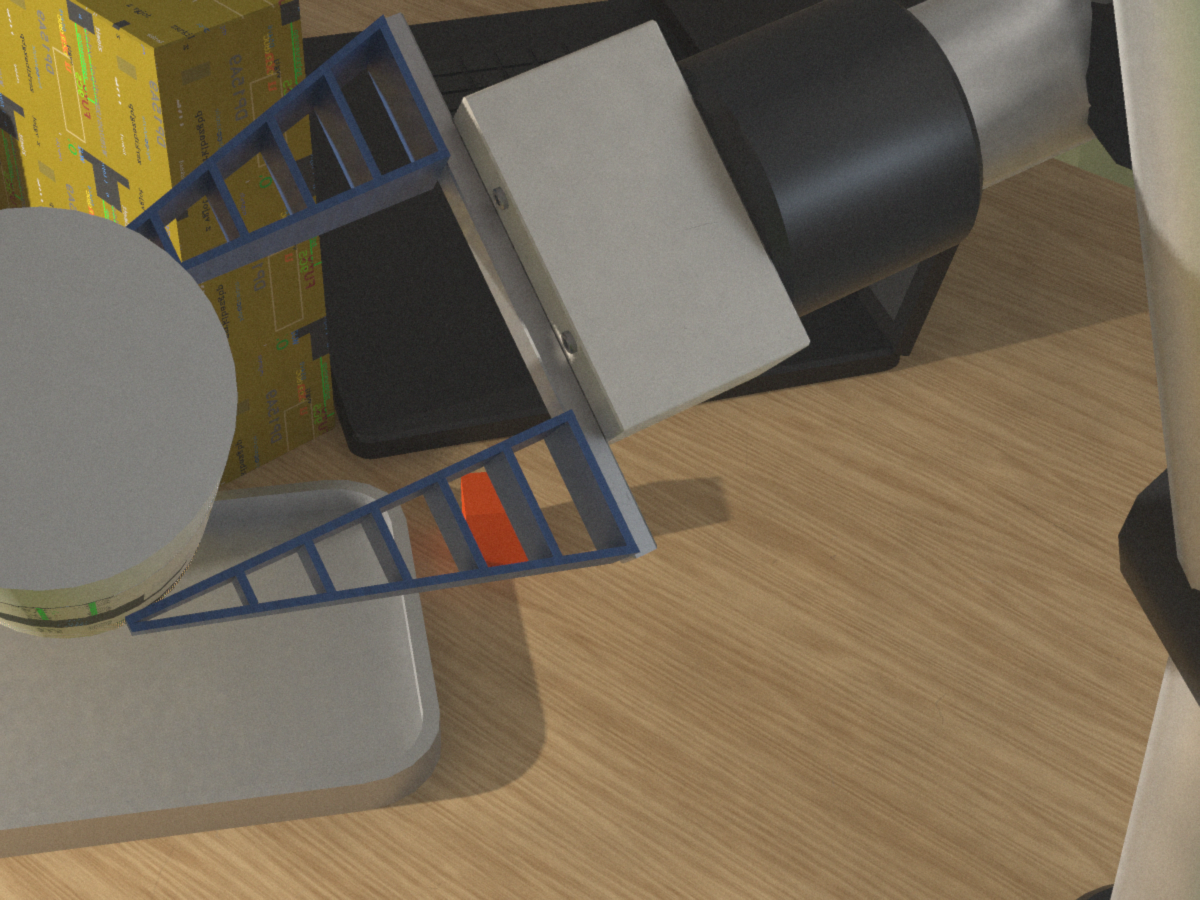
[request] Which sits in front relative to the camera, the surface at 507,213 or the bottle at 102,421? Answer in a sentence.
[reply] Of the surface at 507,213 and the bottle at 102,421, the lower depth value goes to the bottle at 102,421.
[request] Roughly how much farther back than the surface at 1000,134 is the surface at 314,271? Answer in a sentence.
[reply] The depth offset of the surface at 314,271 relative to the surface at 1000,134 is 0.353 m.
[request] Now find how far the surface at 295,269 is from the bottle at 102,421. Answer in a sentence.
[reply] In the real scene, the bottle at 102,421 and the surface at 295,269 are separated by 0.500 m, point to point.
[request] I need to know which is nearer the camera, the surface at 820,63 or the surface at 295,269. Answer in a sentence.
[reply] Between the surface at 820,63 and the surface at 295,269, the one closer to the camera is the surface at 820,63.
[request] From the camera, how far is the surface at 396,627? Answer in a sentence.
[reply] The z-distance from the camera to the surface at 396,627 is 0.780 m.
[request] The surface at 507,213 is how far from the surface at 798,385? Answer in a sentence.
[reply] The surface at 798,385 and the surface at 507,213 are 0.463 m apart.
[request] From this vantage point, how far off is the surface at 798,385? Answer in a sentence.
[reply] The z-distance from the camera to the surface at 798,385 is 0.904 m.
